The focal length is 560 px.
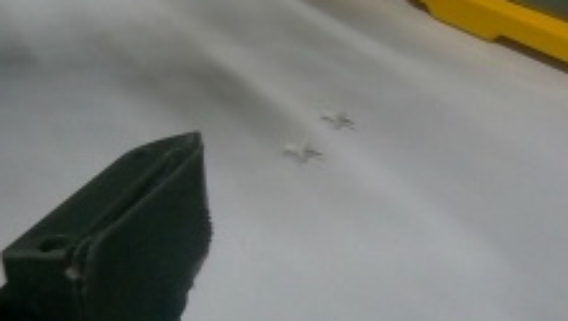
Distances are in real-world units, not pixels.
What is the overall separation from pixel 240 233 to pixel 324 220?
3.5cm

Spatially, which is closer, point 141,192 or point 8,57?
point 141,192

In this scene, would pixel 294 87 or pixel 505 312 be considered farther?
pixel 294 87

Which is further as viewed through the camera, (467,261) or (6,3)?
(6,3)

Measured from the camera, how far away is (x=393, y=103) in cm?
29.6

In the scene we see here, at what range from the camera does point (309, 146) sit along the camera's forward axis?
27.7 centimetres

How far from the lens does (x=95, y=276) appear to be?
6.6 cm

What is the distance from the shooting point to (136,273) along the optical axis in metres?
0.075

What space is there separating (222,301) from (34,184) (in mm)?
127

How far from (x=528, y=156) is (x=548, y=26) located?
9.5 centimetres

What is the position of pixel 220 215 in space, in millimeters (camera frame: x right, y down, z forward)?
(-26, 23, 249)

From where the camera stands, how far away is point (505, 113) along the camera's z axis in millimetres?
275

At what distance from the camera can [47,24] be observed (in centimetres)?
43.2

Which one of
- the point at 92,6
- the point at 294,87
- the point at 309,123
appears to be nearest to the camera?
the point at 309,123

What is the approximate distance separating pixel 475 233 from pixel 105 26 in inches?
12.26

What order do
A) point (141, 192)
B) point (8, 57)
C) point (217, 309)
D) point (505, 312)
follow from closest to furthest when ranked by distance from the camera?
point (141, 192), point (505, 312), point (217, 309), point (8, 57)

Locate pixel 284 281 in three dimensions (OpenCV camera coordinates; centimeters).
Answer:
(0.1, 4.6, 21.5)

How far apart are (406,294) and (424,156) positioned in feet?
0.261

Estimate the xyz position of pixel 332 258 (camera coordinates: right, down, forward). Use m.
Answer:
(0.020, 0.038, 0.220)

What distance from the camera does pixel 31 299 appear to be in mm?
67

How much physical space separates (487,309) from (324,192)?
8.9cm

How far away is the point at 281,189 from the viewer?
0.836 ft

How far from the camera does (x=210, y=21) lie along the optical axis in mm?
403
